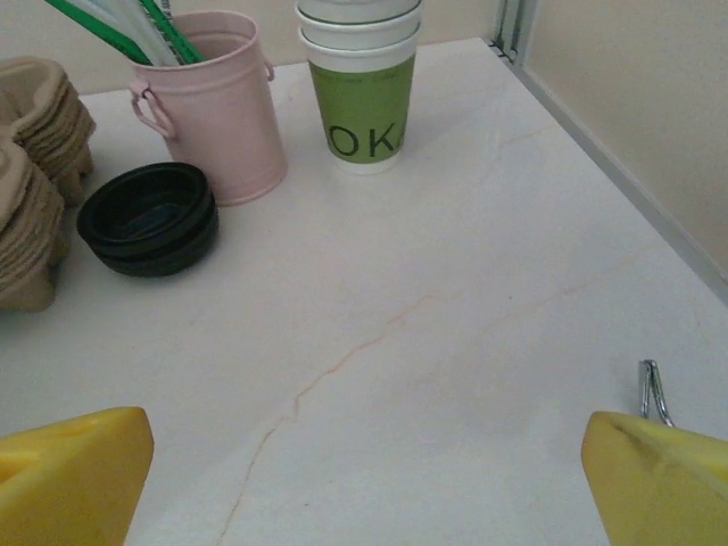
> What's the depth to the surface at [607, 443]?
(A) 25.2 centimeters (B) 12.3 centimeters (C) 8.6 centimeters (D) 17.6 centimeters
C
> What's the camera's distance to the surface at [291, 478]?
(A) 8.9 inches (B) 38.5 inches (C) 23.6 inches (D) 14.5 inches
A
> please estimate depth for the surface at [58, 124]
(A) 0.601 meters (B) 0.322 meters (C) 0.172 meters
B
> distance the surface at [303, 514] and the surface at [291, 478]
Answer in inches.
0.7 inches.
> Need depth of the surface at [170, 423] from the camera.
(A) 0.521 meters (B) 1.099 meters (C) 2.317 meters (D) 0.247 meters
D
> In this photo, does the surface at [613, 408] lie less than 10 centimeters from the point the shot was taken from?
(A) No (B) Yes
A
